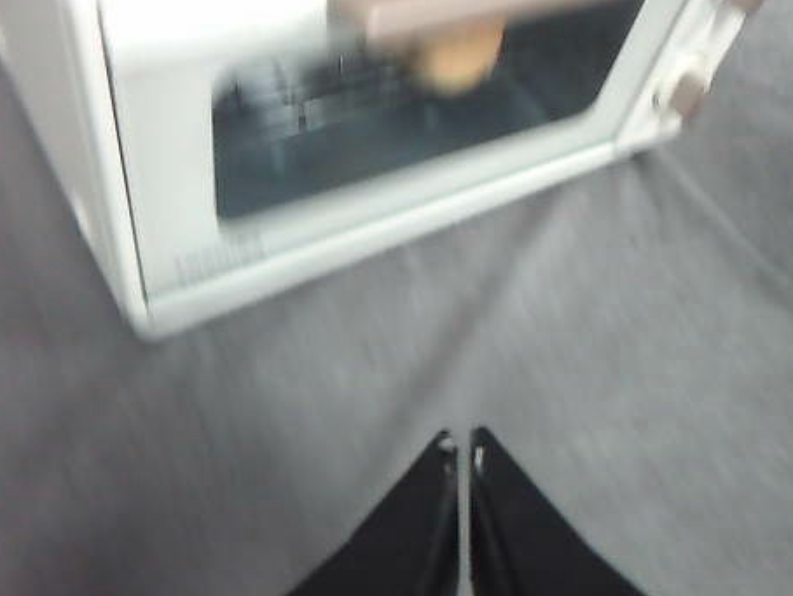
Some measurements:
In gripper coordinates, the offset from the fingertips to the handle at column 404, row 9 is 0.8 inches to the left, 2.3 inches up and 6.7 inches forward.
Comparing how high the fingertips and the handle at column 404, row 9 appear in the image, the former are lower.
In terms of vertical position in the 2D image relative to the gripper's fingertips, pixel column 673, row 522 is further down.
